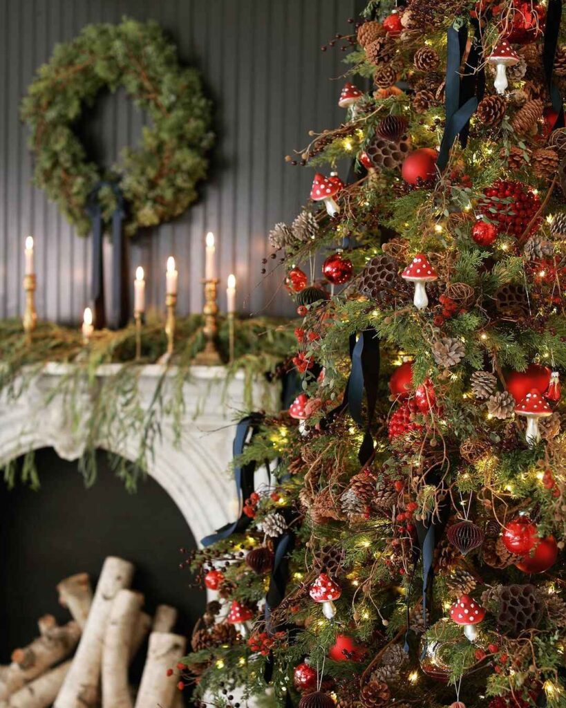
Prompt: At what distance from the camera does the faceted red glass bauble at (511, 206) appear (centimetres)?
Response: 228.5 centimetres from the camera.

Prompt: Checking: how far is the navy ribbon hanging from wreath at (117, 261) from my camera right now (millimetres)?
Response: That's 3387 millimetres.

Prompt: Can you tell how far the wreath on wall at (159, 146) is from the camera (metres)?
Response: Roughly 3.290 metres from the viewpoint.

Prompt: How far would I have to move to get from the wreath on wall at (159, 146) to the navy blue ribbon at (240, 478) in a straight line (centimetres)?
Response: They're about 107.8 centimetres apart.

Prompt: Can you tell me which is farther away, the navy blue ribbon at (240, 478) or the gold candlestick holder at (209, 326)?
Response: That would be the gold candlestick holder.

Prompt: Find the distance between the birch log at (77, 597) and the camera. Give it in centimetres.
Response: Its depth is about 348.8 centimetres.

